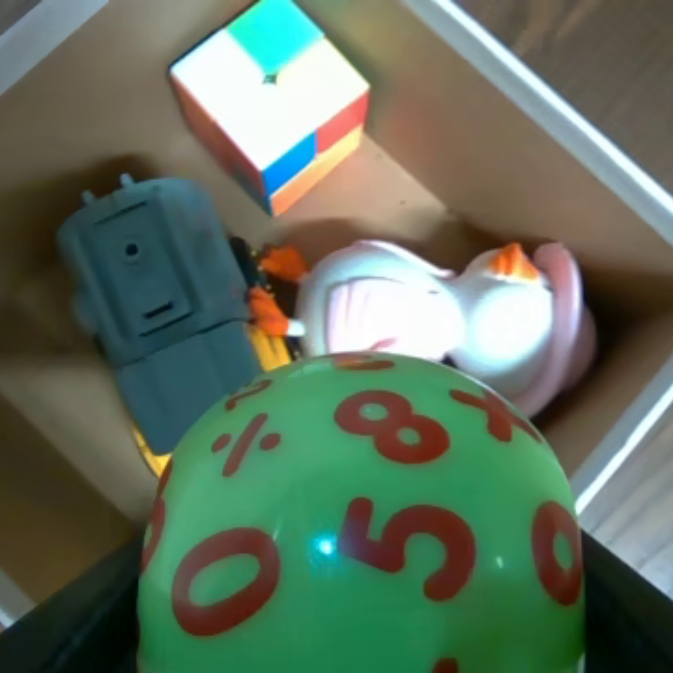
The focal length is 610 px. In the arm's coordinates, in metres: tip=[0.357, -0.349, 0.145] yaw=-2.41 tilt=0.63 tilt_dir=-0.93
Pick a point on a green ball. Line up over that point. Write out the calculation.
Green ball: pixel (357, 524)
Going straight down, the gripper lands at: (346, 552)
Gap right in the image ≈ 0.000 m
Gap up in the image ≈ 0.008 m
Image right, in the arm's axes = (cos(yaw), sin(yaw)) = (cos(-2.41), sin(-2.41)) = (-0.744, -0.668)
Image up, in the arm's axes = (-sin(yaw), cos(yaw)) = (0.668, -0.744)
Move = gap right × image right + gap up × image up = 0.000 × (-0.744, -0.668) + 0.008 × (0.668, -0.744) = (0.005, -0.006) m
Goal = tip + move = (0.357, -0.349) + (0.005, -0.006) = (0.362, -0.355) m
Distance to move = √(0.005² + (-0.006)²) = 0.008 m
Already lined up (within 0.02 m)? 0.008 < 0.02, so yes
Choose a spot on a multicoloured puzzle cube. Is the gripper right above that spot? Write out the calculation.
Multicoloured puzzle cube: pixel (270, 98)
Going straight down, the gripper lands at: (346, 552)
Gap right in the image ≈ -0.022 m
Gap up in the image ≈ 0.131 m
Image right, in the arm's axes = (cos(yaw), sin(yaw)) = (cos(-2.41), sin(-2.41)) = (-0.744, -0.668)
Image up, in the arm's axes = (-sin(yaw), cos(yaw)) = (0.668, -0.744)
Move = gap right × image right + gap up × image up = -0.022 × (-0.744, -0.668) + 0.131 × (0.668, -0.744) = (0.104, -0.083) m
Goal = tip + move = (0.357, -0.349) + (0.104, -0.083) = (0.461, -0.432) m
Distance to move = √(0.104² + (-0.083)²) = 0.133 m
Lined up (within 0.02 m)? 0.133 ≥ 0.02, so no
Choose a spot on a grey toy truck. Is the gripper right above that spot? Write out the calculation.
Grey toy truck: pixel (152, 301)
Going straight down, the gripper lands at: (346, 552)
Gap right in the image ≈ -0.052 m
Gap up in the image ≈ 0.056 m
Image right, in the arm's axes = (cos(yaw), sin(yaw)) = (cos(-2.41), sin(-2.41)) = (-0.744, -0.668)
Image up, in the arm's axes = (-sin(yaw), cos(yaw)) = (0.668, -0.744)
Move = gap right × image right + gap up × image up = -0.052 × (-0.744, -0.668) + 0.056 × (0.668, -0.744) = (0.076, -0.007) m
Goal = tip + move = (0.357, -0.349) + (0.076, -0.007) = (0.433, -0.356) m
Distance to move = √(0.076² + (-0.007)²) = 0.076 m
Lined up (within 0.02 m)? 0.076 ≥ 0.02, so no
